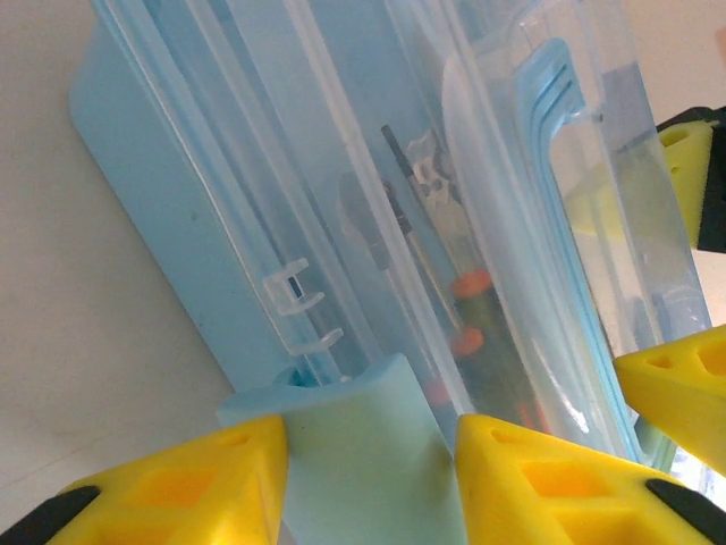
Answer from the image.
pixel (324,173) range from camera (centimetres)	10.1
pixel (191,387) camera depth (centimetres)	16.0
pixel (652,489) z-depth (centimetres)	6.1
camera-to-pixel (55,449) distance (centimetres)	13.0
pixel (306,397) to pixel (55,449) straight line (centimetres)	9.4
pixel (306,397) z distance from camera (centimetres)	8.8
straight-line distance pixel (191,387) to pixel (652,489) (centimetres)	14.2
